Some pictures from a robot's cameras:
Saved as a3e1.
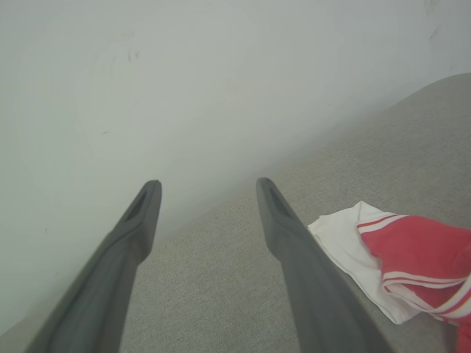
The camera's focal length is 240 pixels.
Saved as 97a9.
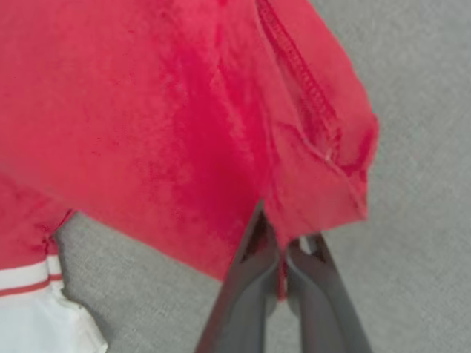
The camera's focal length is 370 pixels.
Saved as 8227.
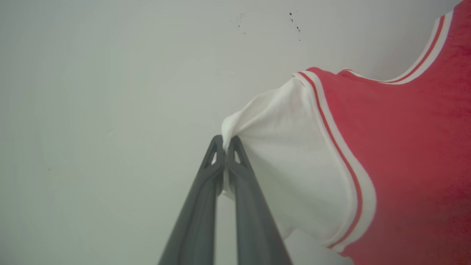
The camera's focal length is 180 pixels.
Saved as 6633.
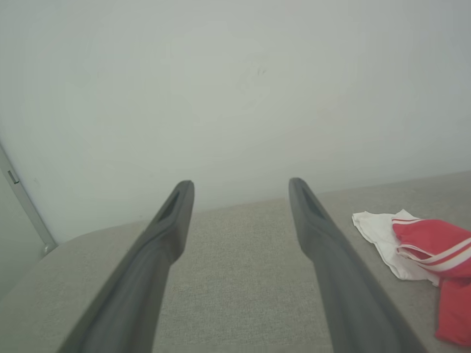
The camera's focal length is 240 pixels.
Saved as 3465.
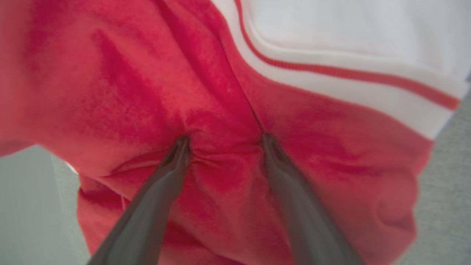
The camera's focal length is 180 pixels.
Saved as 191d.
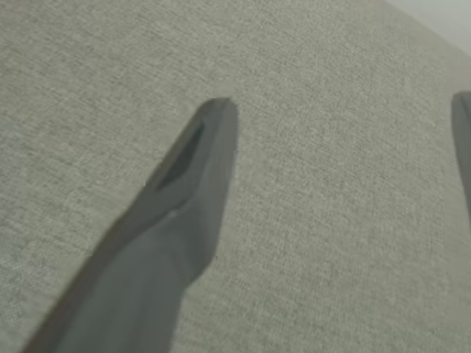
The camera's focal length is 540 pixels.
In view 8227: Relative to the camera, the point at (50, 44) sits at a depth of 0.249 meters.
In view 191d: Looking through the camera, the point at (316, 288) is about 0.239 meters away.
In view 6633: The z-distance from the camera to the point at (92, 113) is 0.592 meters.
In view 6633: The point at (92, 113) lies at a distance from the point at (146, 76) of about 0.162 meters.
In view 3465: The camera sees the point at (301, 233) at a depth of 0.060 meters.
